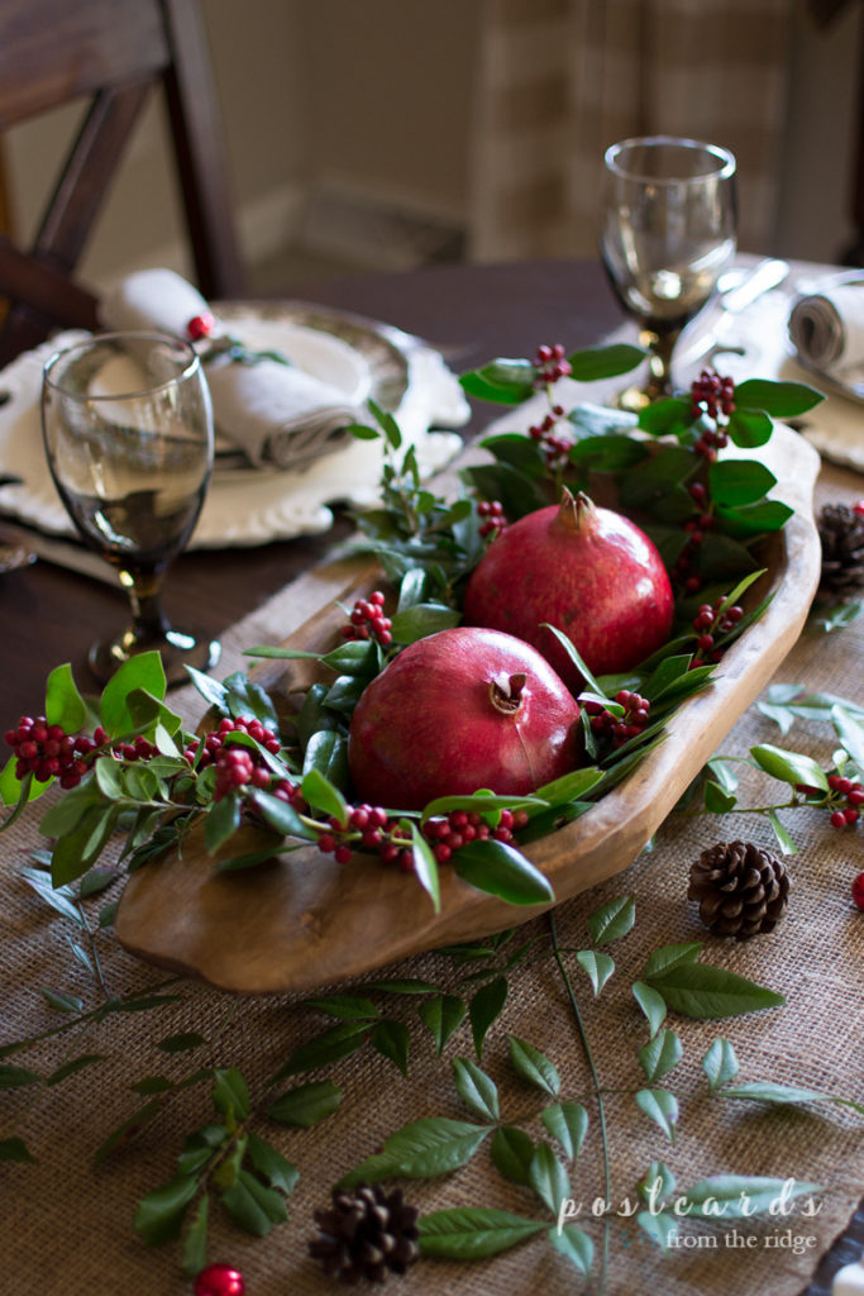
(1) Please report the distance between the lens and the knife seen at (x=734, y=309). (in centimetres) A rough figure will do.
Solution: I'd estimate 141 cm.
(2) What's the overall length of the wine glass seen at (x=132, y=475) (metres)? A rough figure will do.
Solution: 0.19 m end to end.
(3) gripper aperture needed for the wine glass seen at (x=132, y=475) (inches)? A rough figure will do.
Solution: About 3 in, judging by the image.
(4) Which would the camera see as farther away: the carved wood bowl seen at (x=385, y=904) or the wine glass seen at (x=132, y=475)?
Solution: My answer is the wine glass.
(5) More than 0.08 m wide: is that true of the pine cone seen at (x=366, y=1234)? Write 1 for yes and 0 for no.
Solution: 0
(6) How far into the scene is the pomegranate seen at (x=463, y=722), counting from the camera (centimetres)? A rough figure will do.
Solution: Looks like 84 cm.
